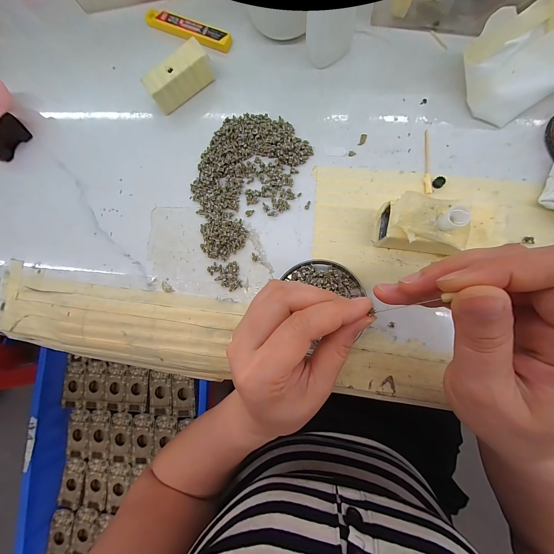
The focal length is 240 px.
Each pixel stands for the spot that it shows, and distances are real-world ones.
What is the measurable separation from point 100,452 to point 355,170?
0.709 metres

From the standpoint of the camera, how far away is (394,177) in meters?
0.212

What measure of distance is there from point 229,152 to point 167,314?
0.166 m

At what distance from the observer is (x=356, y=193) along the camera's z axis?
0.215 metres

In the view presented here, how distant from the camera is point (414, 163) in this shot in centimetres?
21.1

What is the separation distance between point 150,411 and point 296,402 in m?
0.495

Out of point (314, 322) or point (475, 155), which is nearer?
point (314, 322)

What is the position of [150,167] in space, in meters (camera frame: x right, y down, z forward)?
(-0.132, -0.115, 0.246)

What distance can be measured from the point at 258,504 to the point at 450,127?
35.8 centimetres

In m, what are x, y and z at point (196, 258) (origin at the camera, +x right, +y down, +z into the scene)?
(-0.079, -0.018, 0.230)

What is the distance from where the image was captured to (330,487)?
208mm

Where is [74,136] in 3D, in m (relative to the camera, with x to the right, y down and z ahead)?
(-0.222, -0.154, 0.257)

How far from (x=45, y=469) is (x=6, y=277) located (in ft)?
1.714

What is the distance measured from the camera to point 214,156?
226 millimetres

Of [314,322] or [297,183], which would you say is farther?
[297,183]

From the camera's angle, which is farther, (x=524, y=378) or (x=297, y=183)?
(x=297, y=183)

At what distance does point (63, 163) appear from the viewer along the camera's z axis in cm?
25.7

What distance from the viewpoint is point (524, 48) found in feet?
0.603

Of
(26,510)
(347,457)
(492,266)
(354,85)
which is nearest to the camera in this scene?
(492,266)

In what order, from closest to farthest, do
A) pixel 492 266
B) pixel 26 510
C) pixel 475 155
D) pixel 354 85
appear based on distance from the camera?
1. pixel 492 266
2. pixel 475 155
3. pixel 354 85
4. pixel 26 510

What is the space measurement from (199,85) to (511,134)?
0.960 feet

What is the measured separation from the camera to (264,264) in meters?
0.220

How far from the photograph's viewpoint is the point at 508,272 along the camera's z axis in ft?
0.305
